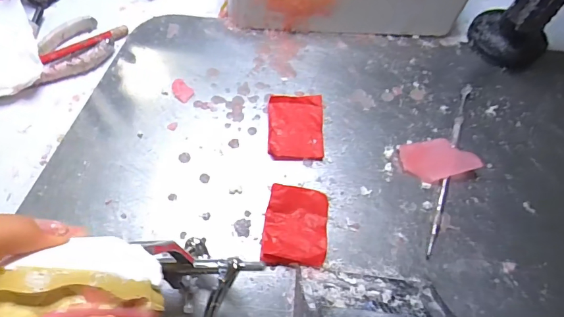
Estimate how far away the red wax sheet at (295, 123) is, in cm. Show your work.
Edge pixels: (295, 96), (295, 160)
Real size ≈ 4.8 cm
Size in the image = 160 − 96 = 64 px
Focal length ≈ 390 px
Distance = focal length × real size ÷ size in the image = 390 × 4.8 ÷ 64 = 29.2 cm
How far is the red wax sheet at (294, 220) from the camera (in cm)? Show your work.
Edge pixels: (293, 185), (293, 265)
Real size ≈ 5.3 cm
Size in the image = 265 − 185 = 80 px
Distance = focal length × real size ÷ size in the image = 390 × 5.3 ÷ 80 = 25.8 cm
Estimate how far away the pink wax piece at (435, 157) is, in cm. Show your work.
Edge pixels: (402, 169), (478, 157)
Real size ≈ 5.5 cm
Size in the image = √((478 − 402)² + (169 − 157)²) = 77 px
Distance = focal length × real size ÷ size in the image = 390 × 5.5 ÷ 77 = 27.9 cm
